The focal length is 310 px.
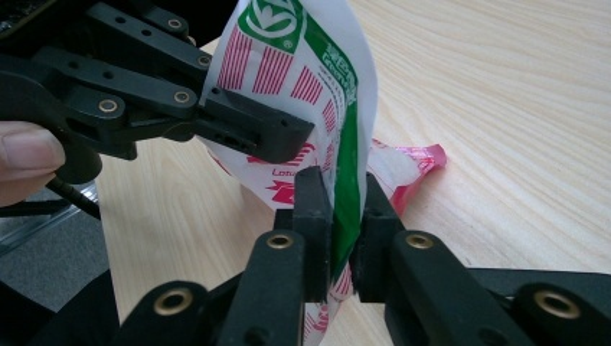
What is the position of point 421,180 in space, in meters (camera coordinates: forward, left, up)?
(0.213, -0.079, -0.006)

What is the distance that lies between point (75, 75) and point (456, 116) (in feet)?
0.779

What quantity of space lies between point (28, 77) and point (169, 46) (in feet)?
0.147

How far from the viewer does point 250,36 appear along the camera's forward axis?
0.335ft

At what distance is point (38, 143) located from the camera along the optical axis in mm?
102

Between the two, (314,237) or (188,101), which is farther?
(188,101)

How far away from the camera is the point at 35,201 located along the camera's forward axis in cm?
114.1

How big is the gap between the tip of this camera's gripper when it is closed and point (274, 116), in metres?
0.034

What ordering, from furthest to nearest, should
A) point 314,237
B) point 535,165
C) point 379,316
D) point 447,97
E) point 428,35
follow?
point 428,35 > point 447,97 > point 535,165 > point 379,316 > point 314,237

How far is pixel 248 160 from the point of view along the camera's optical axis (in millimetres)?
146

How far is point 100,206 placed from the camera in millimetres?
280

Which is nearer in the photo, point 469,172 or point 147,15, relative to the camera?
point 147,15

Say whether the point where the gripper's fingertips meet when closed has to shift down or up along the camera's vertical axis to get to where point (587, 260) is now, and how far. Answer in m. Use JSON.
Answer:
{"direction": "down", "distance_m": 0.040}

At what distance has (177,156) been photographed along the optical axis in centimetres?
29.2

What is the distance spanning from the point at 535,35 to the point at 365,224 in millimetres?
300

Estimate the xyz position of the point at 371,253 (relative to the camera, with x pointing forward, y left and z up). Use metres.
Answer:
(0.076, -0.016, -0.020)

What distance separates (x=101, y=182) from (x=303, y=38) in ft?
0.939

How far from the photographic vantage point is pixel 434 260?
0.204 ft

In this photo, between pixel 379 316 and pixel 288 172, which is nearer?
pixel 288 172

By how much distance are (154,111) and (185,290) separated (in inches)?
2.84

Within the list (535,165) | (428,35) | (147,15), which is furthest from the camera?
(428,35)

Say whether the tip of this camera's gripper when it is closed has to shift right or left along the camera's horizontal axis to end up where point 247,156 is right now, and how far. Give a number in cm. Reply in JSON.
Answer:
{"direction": "left", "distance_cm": 3.5}

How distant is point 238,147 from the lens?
0.119 meters

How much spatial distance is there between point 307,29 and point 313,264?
64mm

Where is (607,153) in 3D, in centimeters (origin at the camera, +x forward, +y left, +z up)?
(19.6, -19.1, 1.2)

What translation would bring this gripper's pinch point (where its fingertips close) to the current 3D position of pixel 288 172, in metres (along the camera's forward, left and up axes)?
(0.032, 0.016, 0.007)

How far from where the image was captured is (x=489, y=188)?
202mm
